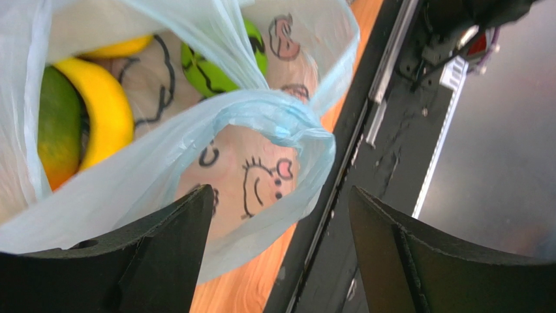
To bring the green fruit located at <207, 78> toward the orange-green fruit located at <59, 145>, should the gripper drag it leftward in the image?
1) yes
2) no
1

If the image were flipped only top to bottom, which side of the orange-green fruit located at <59, 145> would the green fruit located at <207, 78> be on, left or right?
1) left
2) right
2

Pulling the banana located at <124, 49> to centre it in the picture: is the leading edge its right or left side?
1) left
2) right
2

To reach the banana from the image centre, should the gripper move towards or away from the image's left edge?
1) away from
2) towards
2

